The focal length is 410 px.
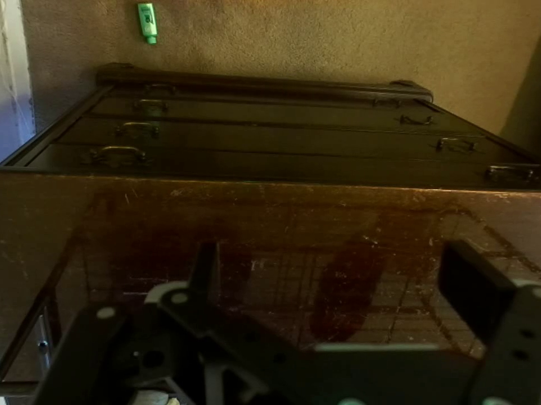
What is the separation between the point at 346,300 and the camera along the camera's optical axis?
0.596m

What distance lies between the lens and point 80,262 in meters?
0.516

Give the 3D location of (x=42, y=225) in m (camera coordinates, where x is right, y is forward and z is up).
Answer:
(-0.274, 0.486, -0.028)

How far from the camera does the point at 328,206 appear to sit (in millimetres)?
520

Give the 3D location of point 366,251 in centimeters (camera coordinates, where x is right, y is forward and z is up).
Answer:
(12.7, 55.8, -6.5)

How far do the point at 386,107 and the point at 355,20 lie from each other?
0.979 ft

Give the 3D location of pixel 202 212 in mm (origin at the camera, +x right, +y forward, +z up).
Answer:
(-84, 504, -13)

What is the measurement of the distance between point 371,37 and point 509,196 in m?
0.753

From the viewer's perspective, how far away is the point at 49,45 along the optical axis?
3.490 feet

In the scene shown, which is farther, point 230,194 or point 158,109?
point 158,109

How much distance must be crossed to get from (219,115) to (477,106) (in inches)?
34.03

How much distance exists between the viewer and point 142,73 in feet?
3.492

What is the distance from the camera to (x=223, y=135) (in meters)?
0.677

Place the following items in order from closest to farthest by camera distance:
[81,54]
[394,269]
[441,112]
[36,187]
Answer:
[36,187], [394,269], [441,112], [81,54]

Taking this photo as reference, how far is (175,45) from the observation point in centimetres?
110.1

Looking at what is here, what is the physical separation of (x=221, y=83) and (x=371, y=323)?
28.45 inches

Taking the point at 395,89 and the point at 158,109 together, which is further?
the point at 395,89

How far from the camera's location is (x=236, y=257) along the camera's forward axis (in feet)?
1.771

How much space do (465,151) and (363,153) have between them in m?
0.187

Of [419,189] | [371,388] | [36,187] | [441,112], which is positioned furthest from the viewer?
[441,112]

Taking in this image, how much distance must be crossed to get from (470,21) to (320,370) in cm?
130.6

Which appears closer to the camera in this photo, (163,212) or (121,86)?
(163,212)

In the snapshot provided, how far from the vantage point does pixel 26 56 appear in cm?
106.7
